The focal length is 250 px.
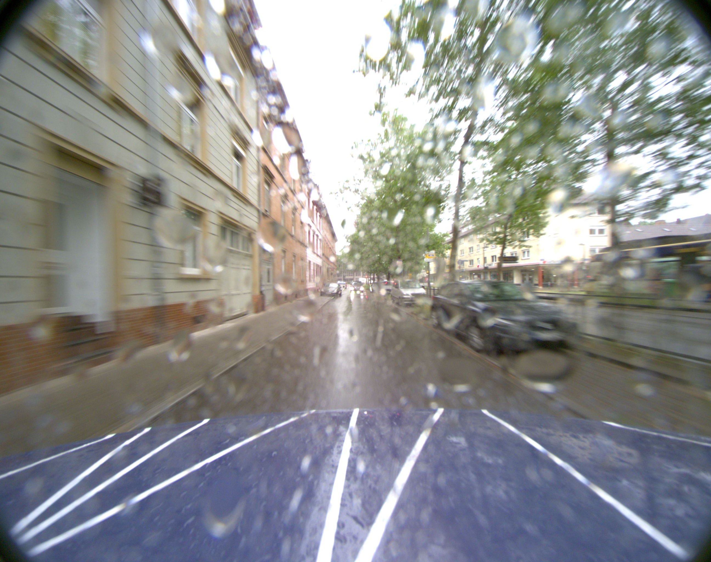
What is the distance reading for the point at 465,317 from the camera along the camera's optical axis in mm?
5429

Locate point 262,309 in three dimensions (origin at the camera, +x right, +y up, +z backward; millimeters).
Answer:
(-4382, -1191, -11638)

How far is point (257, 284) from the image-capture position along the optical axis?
1126 cm

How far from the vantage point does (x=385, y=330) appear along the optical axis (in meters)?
8.41

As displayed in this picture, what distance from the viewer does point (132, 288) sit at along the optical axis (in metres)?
4.96

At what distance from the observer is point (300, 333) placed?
8.44 meters

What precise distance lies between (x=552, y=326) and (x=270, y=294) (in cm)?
1265

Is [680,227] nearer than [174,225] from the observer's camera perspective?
No

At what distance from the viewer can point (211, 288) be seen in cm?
770

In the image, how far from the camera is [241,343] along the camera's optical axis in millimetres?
6761

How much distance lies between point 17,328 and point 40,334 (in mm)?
236

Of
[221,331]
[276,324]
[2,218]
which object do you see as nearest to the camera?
[2,218]

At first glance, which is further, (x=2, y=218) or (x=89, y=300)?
(x=89, y=300)

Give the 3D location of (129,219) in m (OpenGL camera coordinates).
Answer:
(-4.49, 1.26, -4.94)

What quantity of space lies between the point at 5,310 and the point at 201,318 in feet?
12.9

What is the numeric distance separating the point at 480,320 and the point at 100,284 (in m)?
7.15

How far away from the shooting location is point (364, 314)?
40.7 feet

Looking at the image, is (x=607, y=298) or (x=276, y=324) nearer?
(x=276, y=324)

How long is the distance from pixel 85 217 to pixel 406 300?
12.1 meters

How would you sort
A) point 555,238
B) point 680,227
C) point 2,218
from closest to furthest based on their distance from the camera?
point 2,218 → point 555,238 → point 680,227

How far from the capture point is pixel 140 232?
517 centimetres

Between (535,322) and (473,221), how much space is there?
1863 centimetres

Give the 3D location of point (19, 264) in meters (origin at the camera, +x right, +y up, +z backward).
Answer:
(-4.46, 0.26, -3.30)
